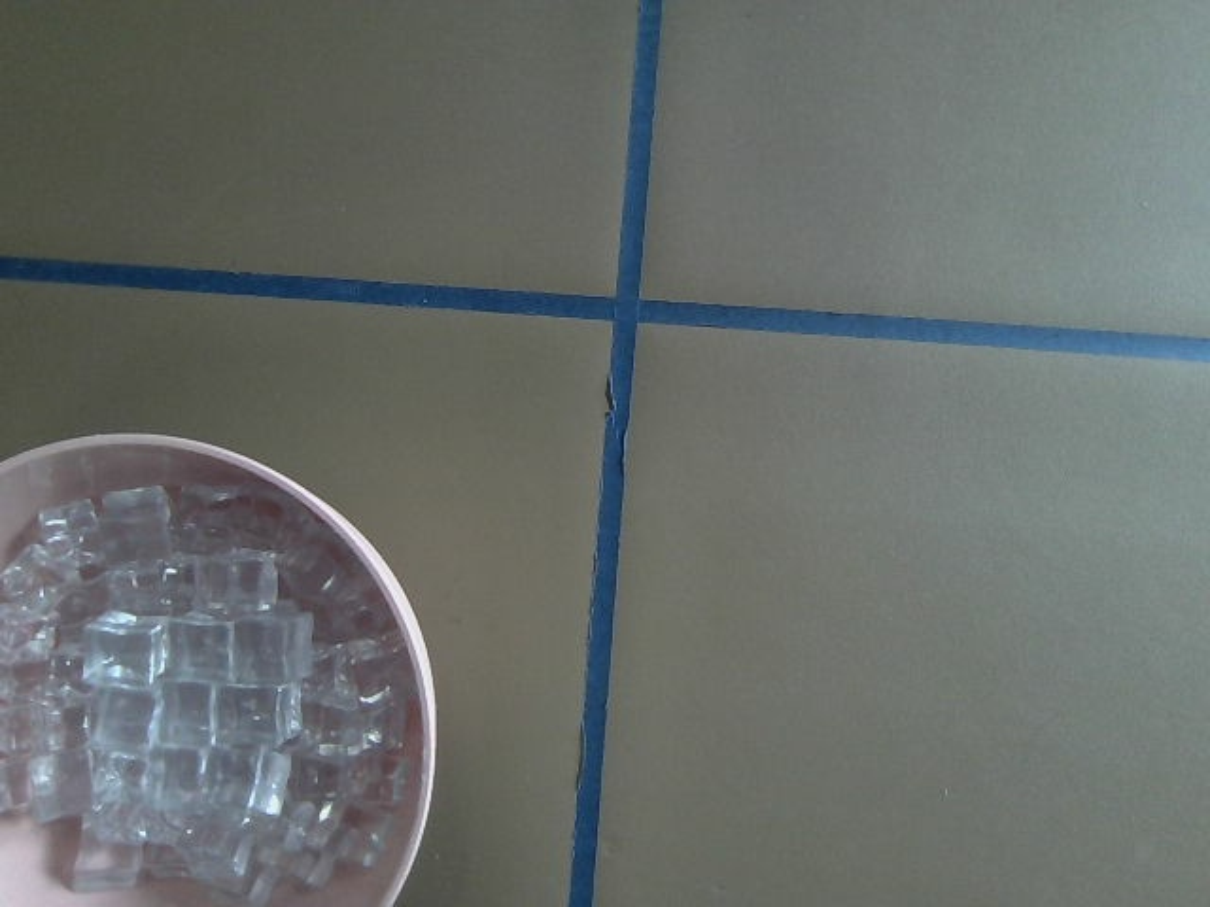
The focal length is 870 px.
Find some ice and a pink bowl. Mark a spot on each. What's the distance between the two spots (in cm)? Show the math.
Ice: at (123, 643), depth ≈ 32.1 cm
Pink bowl: at (82, 467), depth ≈ 30.3 cm
Gap across the image ≈ 6.5 cm
Depth gap = 32.1 - 30.3 = 1.8 cm
Distance = sqrt(gap across the image^2 + depth gap^2) = sqrt(6.5^2 + 1.8^2) = 6.7 cm
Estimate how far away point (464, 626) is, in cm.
37.8
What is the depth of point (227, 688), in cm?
32.1
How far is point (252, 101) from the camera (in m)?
0.385
